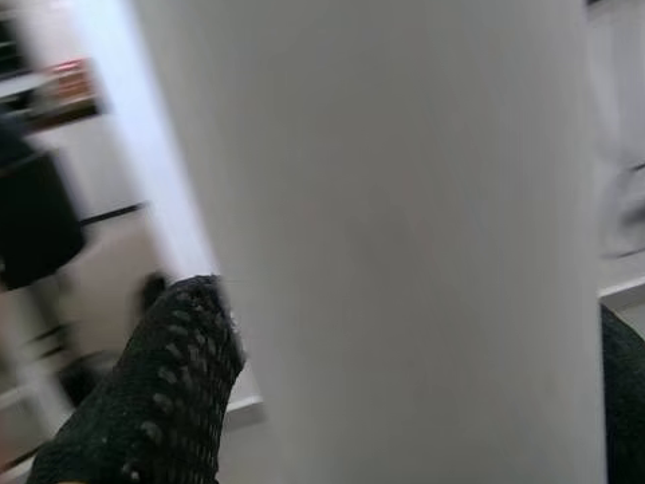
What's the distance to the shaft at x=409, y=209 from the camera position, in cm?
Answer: That's 5.1 cm.
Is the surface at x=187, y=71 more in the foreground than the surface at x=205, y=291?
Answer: Yep.
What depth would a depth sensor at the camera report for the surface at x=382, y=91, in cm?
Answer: The camera is 4.7 cm from the surface at x=382, y=91.
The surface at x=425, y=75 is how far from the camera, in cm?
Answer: Looks like 4.7 cm.
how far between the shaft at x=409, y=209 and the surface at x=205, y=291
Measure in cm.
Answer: Best guess: 4.0 cm.
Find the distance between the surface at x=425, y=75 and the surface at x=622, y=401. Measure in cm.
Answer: That's roughly 4.5 cm.
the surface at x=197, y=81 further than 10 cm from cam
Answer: Nope.
